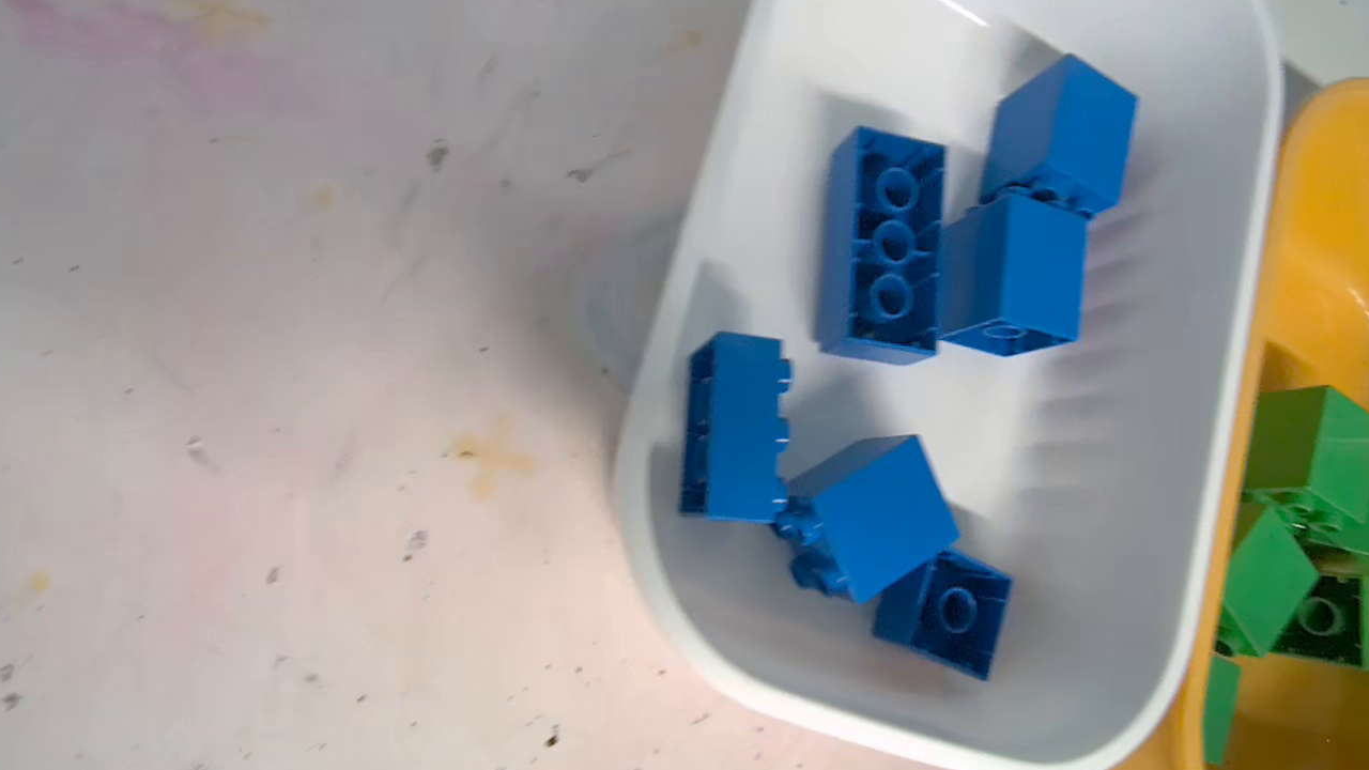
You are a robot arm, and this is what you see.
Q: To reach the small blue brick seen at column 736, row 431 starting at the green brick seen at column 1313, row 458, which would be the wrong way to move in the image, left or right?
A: right
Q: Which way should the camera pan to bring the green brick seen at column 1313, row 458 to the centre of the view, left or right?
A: right
